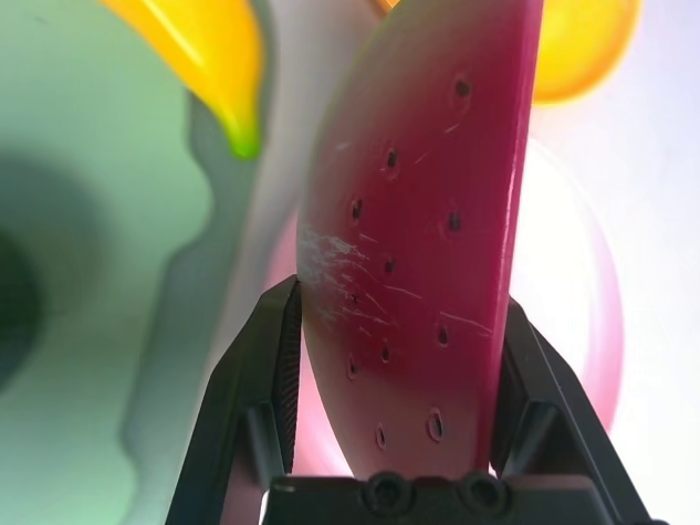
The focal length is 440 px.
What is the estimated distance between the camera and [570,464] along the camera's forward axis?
2.92 inches

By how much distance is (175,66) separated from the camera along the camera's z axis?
0.470ft

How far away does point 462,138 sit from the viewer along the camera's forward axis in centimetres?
7.6

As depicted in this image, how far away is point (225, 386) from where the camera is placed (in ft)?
0.27

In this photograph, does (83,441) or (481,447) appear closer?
(481,447)

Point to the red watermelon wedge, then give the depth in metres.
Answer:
[419,220], 0.085 metres

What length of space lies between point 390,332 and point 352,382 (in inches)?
0.87

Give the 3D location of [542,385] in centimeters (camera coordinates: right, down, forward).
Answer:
(3.7, 2.3, 8.3)

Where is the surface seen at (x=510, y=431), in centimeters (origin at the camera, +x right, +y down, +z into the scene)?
(3.1, 3.3, 8.3)

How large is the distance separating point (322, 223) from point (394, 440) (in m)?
0.06

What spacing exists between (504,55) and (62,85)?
0.13m

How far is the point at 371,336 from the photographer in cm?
10.0

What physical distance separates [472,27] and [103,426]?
5.95 inches

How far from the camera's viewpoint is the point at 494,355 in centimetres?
7.8

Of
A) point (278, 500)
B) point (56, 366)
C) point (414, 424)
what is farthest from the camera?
point (56, 366)

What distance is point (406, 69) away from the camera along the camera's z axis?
0.283 ft

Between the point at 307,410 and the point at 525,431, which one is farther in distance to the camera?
the point at 307,410

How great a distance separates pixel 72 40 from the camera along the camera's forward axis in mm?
135
